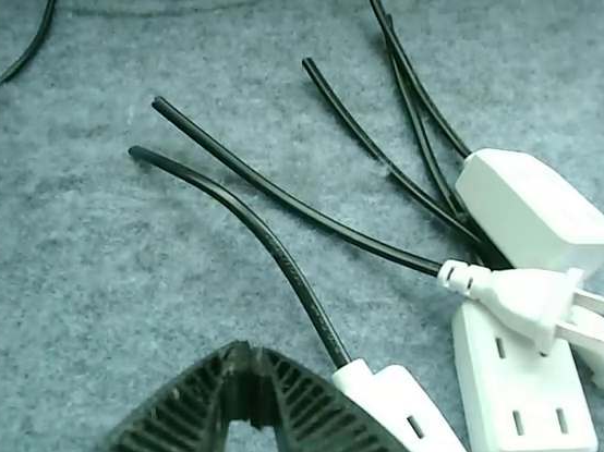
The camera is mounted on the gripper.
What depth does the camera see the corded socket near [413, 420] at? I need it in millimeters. 144 millimeters
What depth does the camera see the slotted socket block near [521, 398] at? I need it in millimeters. 144 millimeters
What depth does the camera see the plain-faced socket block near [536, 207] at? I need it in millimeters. 155 millimeters
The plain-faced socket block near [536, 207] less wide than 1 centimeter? no
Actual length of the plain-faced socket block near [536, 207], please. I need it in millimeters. 60 millimeters
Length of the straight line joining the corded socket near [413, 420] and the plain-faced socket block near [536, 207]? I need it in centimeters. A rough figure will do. 8 centimeters
